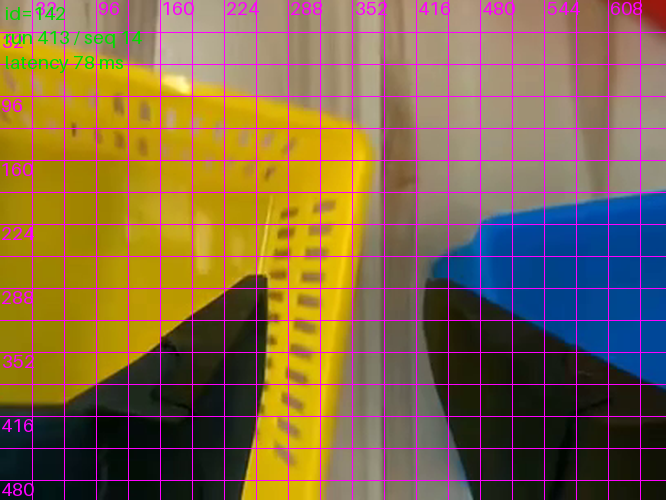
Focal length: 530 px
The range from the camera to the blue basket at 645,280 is 9.4 inches.
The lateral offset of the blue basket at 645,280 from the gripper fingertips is 5.6 inches to the right.
